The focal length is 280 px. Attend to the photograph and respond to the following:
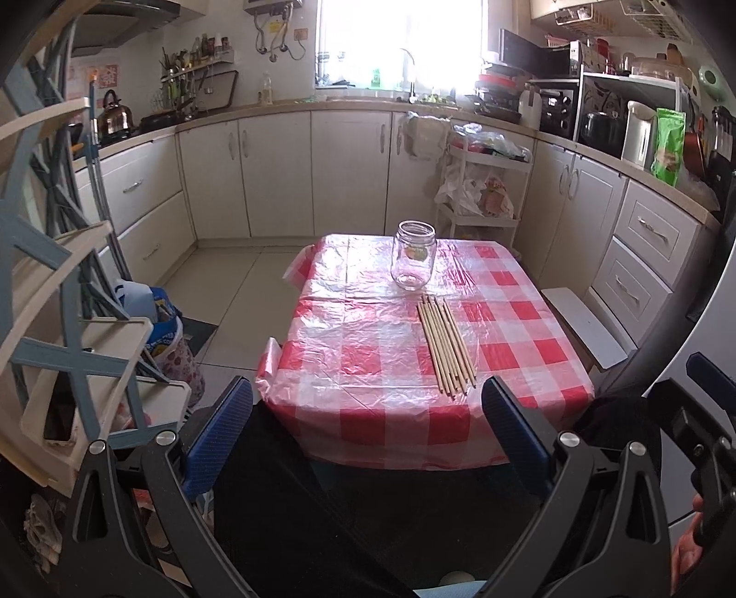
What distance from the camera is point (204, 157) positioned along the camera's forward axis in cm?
116.7

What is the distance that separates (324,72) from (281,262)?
127.5cm

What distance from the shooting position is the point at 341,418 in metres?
0.33

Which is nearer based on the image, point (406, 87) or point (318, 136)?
point (318, 136)

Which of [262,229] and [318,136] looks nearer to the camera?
[318,136]

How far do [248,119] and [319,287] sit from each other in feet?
3.61

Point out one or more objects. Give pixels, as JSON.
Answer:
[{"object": "empty glass jar", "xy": [414, 262]}]

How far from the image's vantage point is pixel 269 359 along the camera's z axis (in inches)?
16.62

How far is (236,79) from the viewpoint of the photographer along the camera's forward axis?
1.27 m

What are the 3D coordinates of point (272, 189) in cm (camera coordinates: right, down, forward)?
(-47.8, -55.8, 131.7)

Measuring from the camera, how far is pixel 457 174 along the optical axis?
1.07 metres

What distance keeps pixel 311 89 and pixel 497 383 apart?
191.6cm

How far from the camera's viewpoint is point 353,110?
1.08m

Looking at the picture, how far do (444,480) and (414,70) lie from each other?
2.06 meters

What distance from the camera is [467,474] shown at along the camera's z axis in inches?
24.64

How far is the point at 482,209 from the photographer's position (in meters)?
1.16

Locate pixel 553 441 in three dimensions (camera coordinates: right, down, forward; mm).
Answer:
(58, 44, 65)
